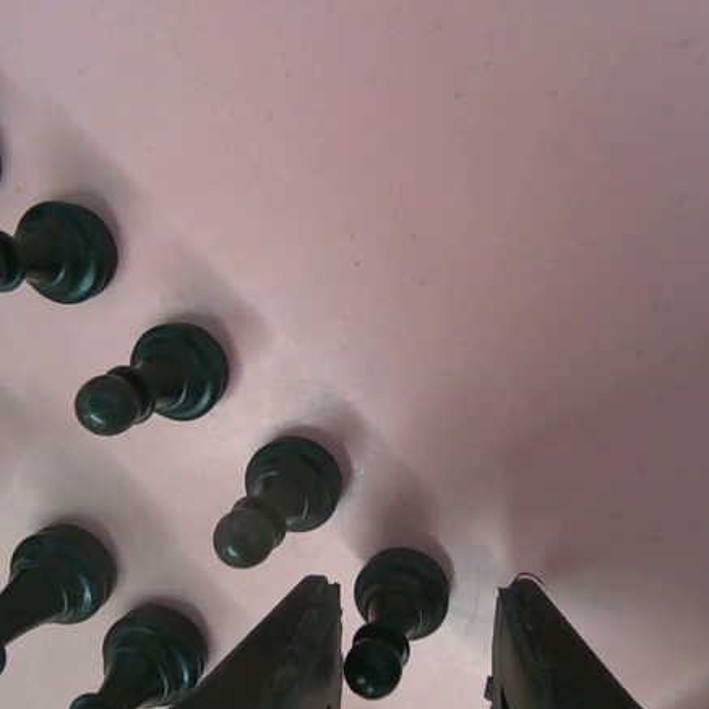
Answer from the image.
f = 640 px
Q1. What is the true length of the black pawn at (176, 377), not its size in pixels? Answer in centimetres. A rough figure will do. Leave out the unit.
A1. 2

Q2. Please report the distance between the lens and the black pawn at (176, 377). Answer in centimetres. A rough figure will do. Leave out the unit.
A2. 10

